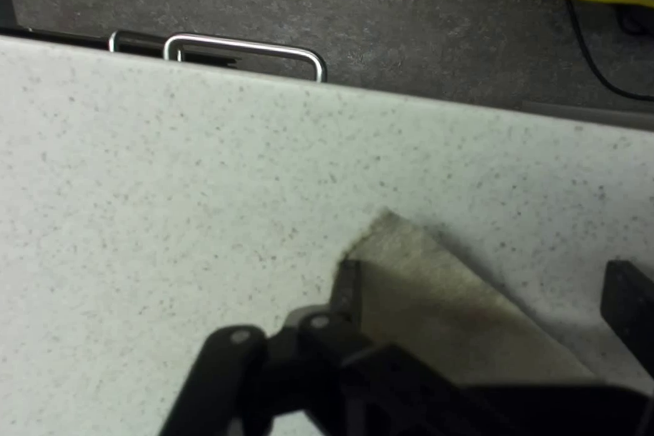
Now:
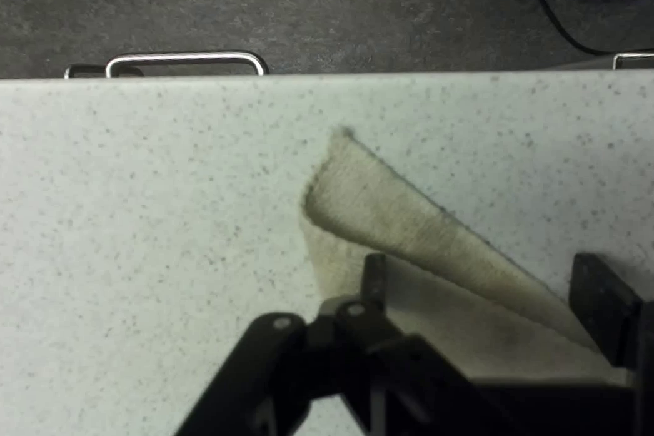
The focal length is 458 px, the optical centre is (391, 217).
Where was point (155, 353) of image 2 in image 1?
[186, 338]
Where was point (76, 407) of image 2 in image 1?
[95, 379]
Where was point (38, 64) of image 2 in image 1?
[68, 16]
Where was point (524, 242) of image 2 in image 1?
[578, 290]
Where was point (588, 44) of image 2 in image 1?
[617, 84]
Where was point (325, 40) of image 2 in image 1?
[358, 38]
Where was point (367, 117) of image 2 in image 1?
[445, 144]
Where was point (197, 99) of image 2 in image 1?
[278, 99]
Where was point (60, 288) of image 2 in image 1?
[102, 260]
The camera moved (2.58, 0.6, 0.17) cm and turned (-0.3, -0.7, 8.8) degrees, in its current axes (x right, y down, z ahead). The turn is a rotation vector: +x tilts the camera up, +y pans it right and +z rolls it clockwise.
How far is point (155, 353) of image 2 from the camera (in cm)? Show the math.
Same point in image 1: (186, 338)
Lens distortion: small
Corrected for the turn = (186, 338) rotated by (0.3, 0.7, -8.8) degrees = (214, 364)
Parallax in x = 214 - 155 = 59 px
Pixels from centre = 214 - 391 = -177 px
Depth = (focal length * move right - pixels from centre * move ahead) / parallax = (458 * 2.58 - (-177) * 0.17) / 59 = (1181.64 - (-30.09)) / 59 = 1211.73 / 59 = 20.5 cm
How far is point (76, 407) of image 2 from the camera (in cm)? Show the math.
Same point in image 1: (95, 379)
Lens distortion: small
Corrected for the turn = (95, 379) rotated by (0.3, 0.7, -8.8) degrees = (131, 418)
Parallax in x = 131 - 76 = 55 px
Pixels from centre = 131 - 391 = -260 px
Depth = (focal length * move right - pixels from centre * move ahead) / parallax = (458 * 2.58 - (-260) * 0.17) / 55 = (1181.64 - (-44.2)) / 55 = 1225.84 / 55 = 22.3 cm
